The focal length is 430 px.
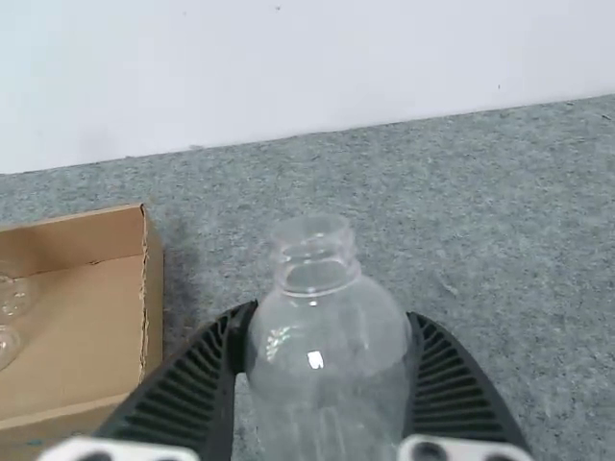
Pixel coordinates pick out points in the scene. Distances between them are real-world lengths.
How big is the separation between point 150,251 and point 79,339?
0.266 ft

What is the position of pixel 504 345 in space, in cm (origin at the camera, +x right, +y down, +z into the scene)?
(13.2, 8.0, 30.8)

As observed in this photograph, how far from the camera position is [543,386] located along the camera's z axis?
0.942 ft

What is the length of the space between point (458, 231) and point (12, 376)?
35.9 cm

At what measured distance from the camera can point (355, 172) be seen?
439 mm

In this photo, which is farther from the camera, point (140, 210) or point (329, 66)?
point (329, 66)

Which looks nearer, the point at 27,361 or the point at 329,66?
the point at 27,361

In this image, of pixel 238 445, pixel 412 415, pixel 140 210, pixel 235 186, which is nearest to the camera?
pixel 412 415

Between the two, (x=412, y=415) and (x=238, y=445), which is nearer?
(x=412, y=415)

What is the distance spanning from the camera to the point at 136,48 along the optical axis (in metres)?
0.40

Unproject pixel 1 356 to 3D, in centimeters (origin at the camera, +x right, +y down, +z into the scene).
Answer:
(-22.5, 8.9, 30.8)

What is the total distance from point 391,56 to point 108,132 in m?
0.30

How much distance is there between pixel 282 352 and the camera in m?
0.11

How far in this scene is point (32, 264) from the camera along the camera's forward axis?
34.9cm

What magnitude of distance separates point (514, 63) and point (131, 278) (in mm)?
446

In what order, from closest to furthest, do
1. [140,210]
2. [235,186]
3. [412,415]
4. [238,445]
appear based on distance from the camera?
[412,415]
[238,445]
[140,210]
[235,186]

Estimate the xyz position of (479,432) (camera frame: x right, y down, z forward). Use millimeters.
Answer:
(30, 37, 81)

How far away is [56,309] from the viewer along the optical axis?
0.33m

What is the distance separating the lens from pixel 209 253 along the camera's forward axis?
1.216 ft

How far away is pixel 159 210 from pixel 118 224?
69 mm

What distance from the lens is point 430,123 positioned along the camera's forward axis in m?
0.49

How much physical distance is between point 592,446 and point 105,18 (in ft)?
1.58

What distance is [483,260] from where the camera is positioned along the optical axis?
359mm
